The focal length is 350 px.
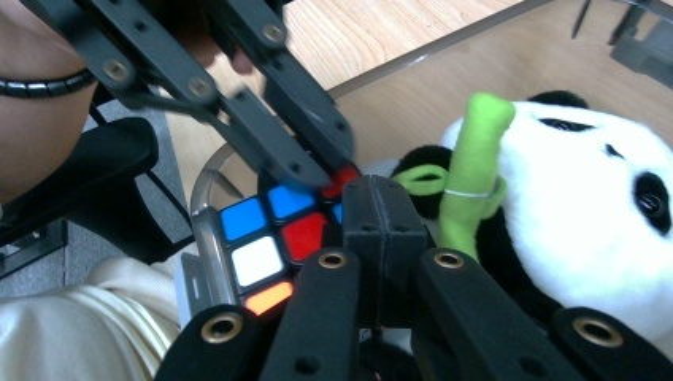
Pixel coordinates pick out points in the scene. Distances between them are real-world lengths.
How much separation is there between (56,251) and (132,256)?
2.453 feet

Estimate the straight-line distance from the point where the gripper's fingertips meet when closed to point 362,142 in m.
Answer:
0.215

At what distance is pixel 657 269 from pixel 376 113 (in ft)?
0.797

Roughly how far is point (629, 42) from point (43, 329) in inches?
15.40

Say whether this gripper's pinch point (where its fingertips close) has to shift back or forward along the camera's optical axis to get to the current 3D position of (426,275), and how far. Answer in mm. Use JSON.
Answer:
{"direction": "back", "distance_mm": 45}

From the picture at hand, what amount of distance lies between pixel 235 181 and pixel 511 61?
0.987 feet

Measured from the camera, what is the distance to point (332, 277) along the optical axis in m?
0.066

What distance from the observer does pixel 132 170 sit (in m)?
0.383

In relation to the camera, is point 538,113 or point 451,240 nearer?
point 451,240

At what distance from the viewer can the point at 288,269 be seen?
0.100 metres

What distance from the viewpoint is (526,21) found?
358mm

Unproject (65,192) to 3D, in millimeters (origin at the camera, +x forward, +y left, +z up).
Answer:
(373, 294, -2)

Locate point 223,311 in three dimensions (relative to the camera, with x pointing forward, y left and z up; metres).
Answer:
(0.062, 0.020, -0.022)

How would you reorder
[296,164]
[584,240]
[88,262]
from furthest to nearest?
1. [88,262]
2. [584,240]
3. [296,164]

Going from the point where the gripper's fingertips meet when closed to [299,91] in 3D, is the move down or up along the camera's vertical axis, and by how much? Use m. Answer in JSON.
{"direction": "up", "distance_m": 0.041}

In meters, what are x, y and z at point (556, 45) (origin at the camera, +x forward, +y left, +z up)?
(0.332, -0.215, 0.142)

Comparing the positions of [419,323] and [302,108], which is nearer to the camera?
[419,323]

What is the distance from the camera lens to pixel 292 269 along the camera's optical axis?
0.328 feet

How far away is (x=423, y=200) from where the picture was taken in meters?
0.147

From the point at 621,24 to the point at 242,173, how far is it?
0.207 m

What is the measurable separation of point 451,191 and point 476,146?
2.0cm

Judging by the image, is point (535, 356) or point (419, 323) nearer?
point (535, 356)

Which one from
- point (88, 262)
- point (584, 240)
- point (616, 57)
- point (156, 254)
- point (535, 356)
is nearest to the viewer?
point (535, 356)

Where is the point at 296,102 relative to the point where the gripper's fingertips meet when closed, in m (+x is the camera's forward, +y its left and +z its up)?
(0.001, 0.022, 0.037)

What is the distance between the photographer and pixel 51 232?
3.417 feet

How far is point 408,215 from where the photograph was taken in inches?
3.28

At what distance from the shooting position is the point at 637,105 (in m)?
0.279
